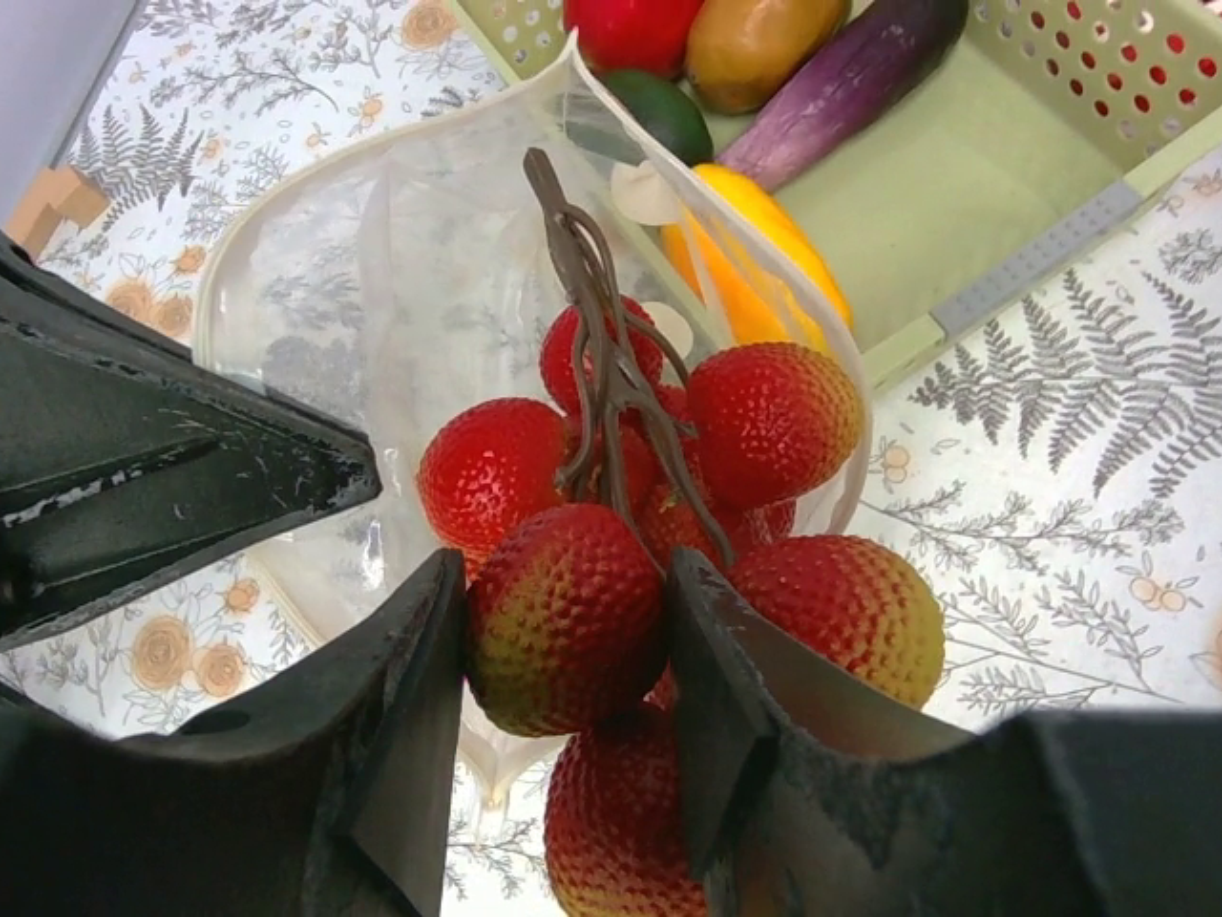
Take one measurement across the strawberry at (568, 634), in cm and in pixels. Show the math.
True span ≈ 3.6 cm
Endpoints: (568, 505), (568, 732)
Span in pixels = 732 - 505 = 227 px
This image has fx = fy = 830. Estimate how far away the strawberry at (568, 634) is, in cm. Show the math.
Distance = focal length * true span / span in pixels = 830 * 3.6 / 227 = 13.2 cm
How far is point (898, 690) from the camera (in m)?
0.125
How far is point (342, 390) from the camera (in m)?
0.196
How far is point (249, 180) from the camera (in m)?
0.518
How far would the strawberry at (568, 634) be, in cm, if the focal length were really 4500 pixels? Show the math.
Distance = focal length * true span / span in pixels = 4500 * 3.6 / 227 = 71.4 cm
